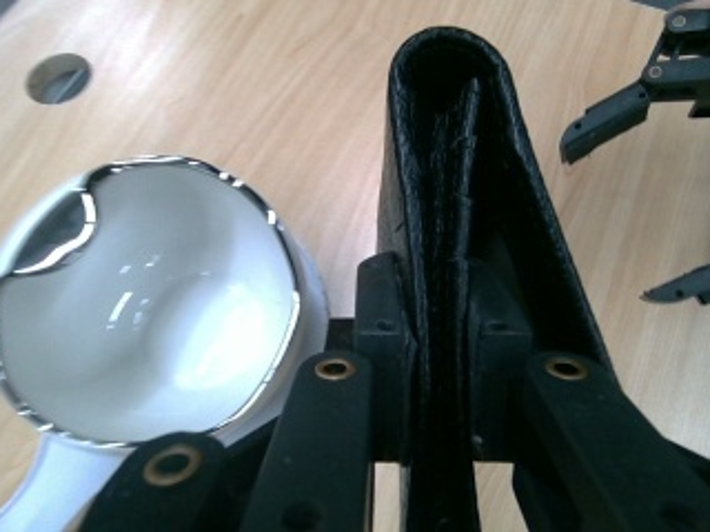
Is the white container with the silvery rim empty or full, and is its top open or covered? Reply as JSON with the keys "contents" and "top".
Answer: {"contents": "empty", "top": "open"}
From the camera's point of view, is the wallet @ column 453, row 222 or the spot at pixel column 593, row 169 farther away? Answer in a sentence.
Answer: The spot at pixel column 593, row 169 is deeper.
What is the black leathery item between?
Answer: the gripper's dark fingers
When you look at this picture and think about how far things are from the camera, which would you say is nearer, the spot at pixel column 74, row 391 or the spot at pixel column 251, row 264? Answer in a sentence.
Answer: The spot at pixel column 74, row 391 is closer.
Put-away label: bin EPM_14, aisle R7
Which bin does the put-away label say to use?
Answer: The label says to use bin EPM_14.
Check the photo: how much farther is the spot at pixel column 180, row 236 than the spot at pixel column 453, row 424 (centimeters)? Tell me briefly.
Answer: About 18.9 cm.
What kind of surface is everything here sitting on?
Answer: It is a light tabletop with a wood-grain look.
